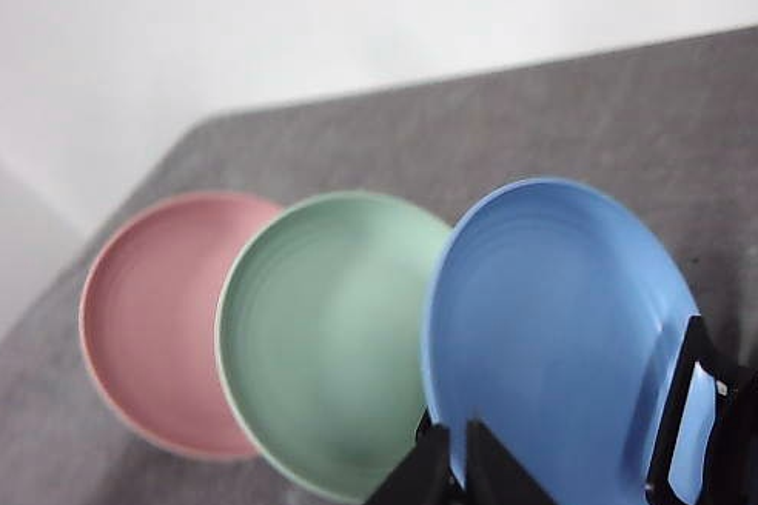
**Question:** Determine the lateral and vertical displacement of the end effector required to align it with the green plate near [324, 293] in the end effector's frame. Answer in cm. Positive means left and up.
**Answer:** [8.5, -9.9]

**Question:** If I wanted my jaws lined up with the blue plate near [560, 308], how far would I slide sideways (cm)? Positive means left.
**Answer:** -5.2

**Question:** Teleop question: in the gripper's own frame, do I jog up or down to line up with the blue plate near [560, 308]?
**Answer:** down

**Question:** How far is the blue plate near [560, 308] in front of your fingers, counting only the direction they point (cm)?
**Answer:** 20.9

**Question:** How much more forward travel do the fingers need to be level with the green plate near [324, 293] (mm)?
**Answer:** 313

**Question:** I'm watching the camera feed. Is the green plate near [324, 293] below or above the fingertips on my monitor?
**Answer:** above

